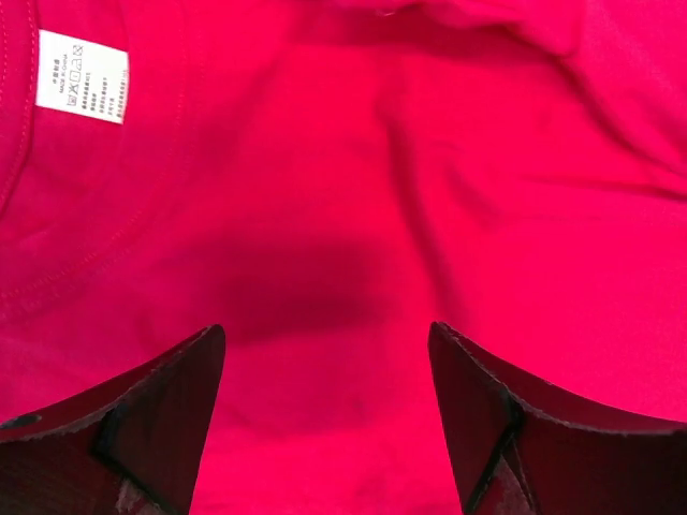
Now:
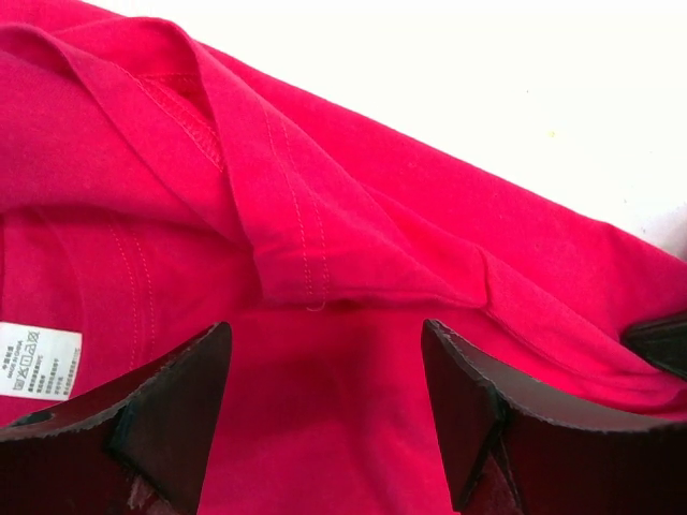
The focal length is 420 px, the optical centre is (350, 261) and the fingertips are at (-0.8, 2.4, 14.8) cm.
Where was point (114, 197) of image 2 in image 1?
out of view
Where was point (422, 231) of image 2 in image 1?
out of view
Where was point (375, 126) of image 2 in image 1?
out of view
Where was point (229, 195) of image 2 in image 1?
out of view
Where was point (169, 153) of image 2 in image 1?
out of view
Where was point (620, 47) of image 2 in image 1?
out of view
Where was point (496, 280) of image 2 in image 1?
[589, 24]
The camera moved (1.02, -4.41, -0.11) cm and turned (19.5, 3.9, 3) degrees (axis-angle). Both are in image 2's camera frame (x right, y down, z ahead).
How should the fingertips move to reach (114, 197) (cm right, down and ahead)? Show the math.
In image 1: out of view, so can't triangulate
Depth ≈ 13.1 cm
Right of the camera = (x − centre x) × depth / focal length = (114 − 350) × 13.1 / 420 = -7.4 cm
Down from the camera = (y − centre y) × depth / focal length = (197 − 261) × 13.1 / 420 = -2.0 cm
Offset = (right, down, depth) − fingertips = (-7.4, -2.0, 13.1) − (-0.8, 2.4, 14.8) = (-6.6, -4.4, -1.7) cm
Between the fingers? no
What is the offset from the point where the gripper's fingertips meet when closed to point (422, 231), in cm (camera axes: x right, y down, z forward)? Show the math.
In image 1: out of view, so can't triangulate
Depth ≈ 17.7 cm
Right of the camera = (x − centre x) × depth / focal length = (422 − 350) × 17.7 / 420 = 3.0 cm
Down from the camera = (y − centre y) × depth / focal length = (231 − 261) × 17.7 / 420 = -1.3 cm
Offset = (right, down, depth) − fingertips = (3.0, -1.3, 17.7) − (-0.8, 2.4, 14.8) = (3.8, -3.7, 2.9) cm
Between the fingers? no
